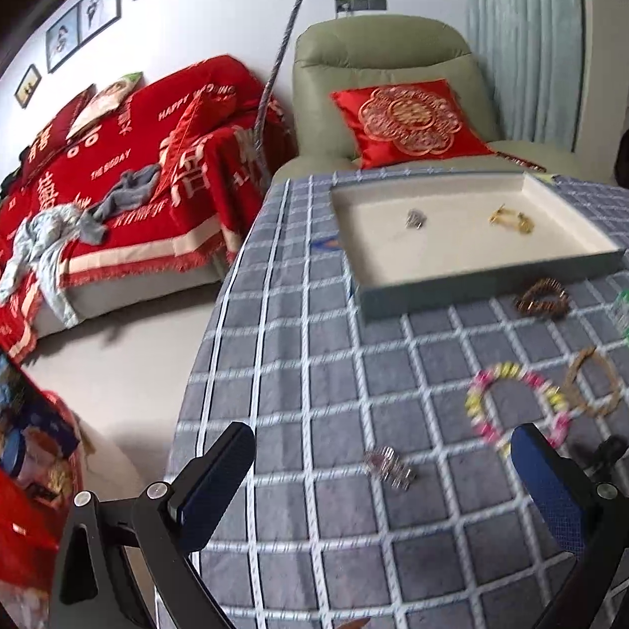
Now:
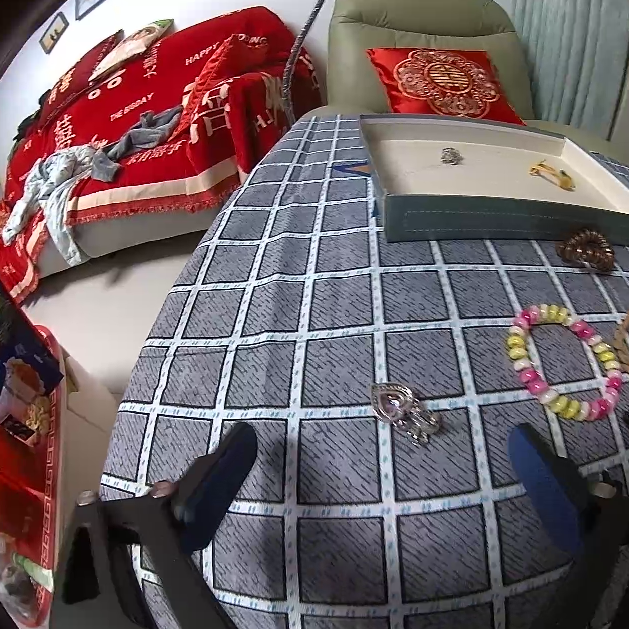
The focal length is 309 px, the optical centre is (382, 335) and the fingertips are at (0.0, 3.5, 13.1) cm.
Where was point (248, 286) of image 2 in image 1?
[255, 373]
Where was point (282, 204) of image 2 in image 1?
[271, 288]
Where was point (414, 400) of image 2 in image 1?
[396, 456]
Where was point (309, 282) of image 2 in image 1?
[305, 367]
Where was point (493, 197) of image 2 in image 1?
[449, 275]
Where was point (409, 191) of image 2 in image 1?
[378, 276]
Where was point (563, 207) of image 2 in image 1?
[516, 267]
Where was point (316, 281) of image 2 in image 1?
[311, 366]
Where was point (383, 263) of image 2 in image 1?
[363, 343]
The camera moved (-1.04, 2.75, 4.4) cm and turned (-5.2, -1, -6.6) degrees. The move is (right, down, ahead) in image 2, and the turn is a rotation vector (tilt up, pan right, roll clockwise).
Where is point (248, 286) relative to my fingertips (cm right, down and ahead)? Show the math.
Match in image 1: (255, 373)
Lens distortion: too large to triangulate
Estimated depth ≈ 17.5 cm
Right of the camera ≈ -8.2 cm
Down from the camera ≈ -3.0 cm
Offset = (right, down, depth) - fingertips = (-8.2, -3.0, 17.5) - (0.0, 3.5, 13.1) = (-8.2, -6.5, 4.4) cm
Between the fingers? no
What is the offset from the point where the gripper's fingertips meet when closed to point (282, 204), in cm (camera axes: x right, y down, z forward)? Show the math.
Match in image 1: (271, 288)
Lens distortion: too large to triangulate
Estimated depth ≈ 22.8 cm
Right of the camera ≈ -8.2 cm
Down from the camera ≈ -10.8 cm
Offset = (right, down, depth) - fingertips = (-8.2, -10.8, 22.8) - (0.0, 3.5, 13.1) = (-8.2, -14.3, 9.7) cm
Between the fingers? no
